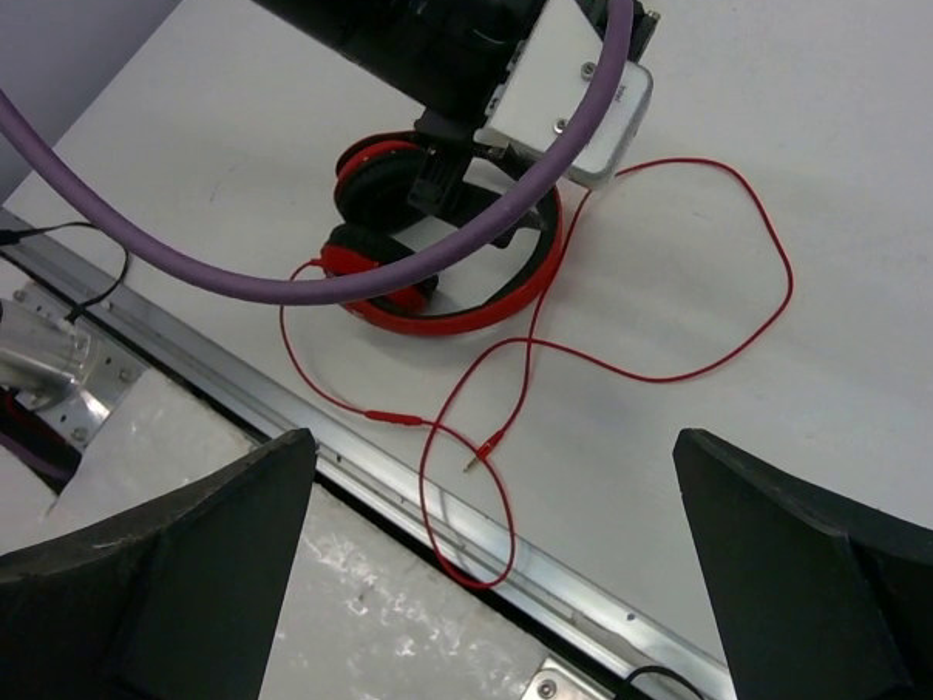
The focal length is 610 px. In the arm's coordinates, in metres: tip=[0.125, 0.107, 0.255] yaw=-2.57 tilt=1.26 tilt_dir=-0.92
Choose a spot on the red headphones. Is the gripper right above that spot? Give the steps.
Red headphones: at (379, 169)
Spot straight below the gripper: (602, 537)
Offset right in the picture ≈ -0.136 m
Offset up in the picture ≈ 0.258 m
Picture right, in the arm's axes = (cos(yaw), sin(yaw)) = (cos(-2.57), sin(-2.57)) = (-0.841, -0.541)
Picture up, in the arm's axes = (-sin(yaw), cos(yaw)) = (0.541, -0.841)
Move = offset right × picture right + offset up × picture up = -0.136 × (-0.841, -0.541) + 0.258 × (0.541, -0.841) = (0.254, -0.143) m
New position = tip + move = (0.125, 0.107) + (0.254, -0.143) = (0.379, -0.036) m
Length of the move = √(0.254² + (-0.143)²) = 0.291 m
Lined up (within 0.02 m)? 0.291 ≥ 0.02, so no
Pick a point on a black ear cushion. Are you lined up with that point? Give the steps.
Black ear cushion: at (368, 197)
Spot straight below the gripper: (602, 537)
Offset right in the picture ≈ -0.151 m
Offset up in the picture ≈ 0.246 m
Picture right, in the arm's axes = (cos(yaw), sin(yaw)) = (cos(-2.57), sin(-2.57)) = (-0.841, -0.541)
Picture up, in the arm's axes = (-sin(yaw), cos(yaw)) = (0.541, -0.841)
Move = offset right × picture right + offset up × picture up = -0.151 × (-0.841, -0.541) + 0.246 × (0.541, -0.841) = (0.260, -0.125) m
New position = tip + move = (0.125, 0.107) + (0.260, -0.125) = (0.385, -0.018) m
Length of the move = √(0.260² + (-0.125)²) = 0.288 m
Lined up (within 0.02 m)? 0.288 ≥ 0.02, so no
